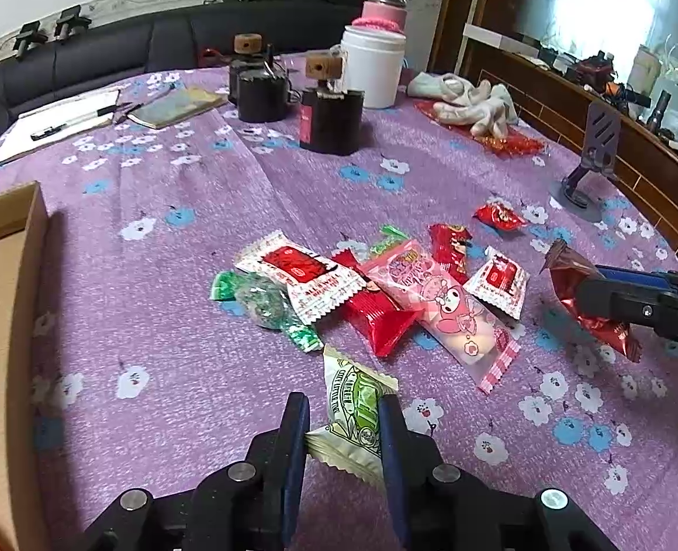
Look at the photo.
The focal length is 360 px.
Of the point at (293, 64) and the point at (477, 485), nearest the camera position is the point at (477, 485).
The straight-line distance between the point at (363, 128) and the point at (293, 64) is 14.1 centimetres.
In the depth comparison of the point at (397, 66) and the point at (520, 232), the closer one is the point at (520, 232).
The point at (497, 168) sits 32.8 centimetres from the camera.
Between the point at (192, 477) and the point at (363, 128), the one more in the foreground is the point at (192, 477).
The direct distance between the point at (497, 168) and the point at (397, 66) works out to 20.2 centimetres.
The straight-line distance between the point at (192, 477) and the point at (477, 485) is 11.4 centimetres.
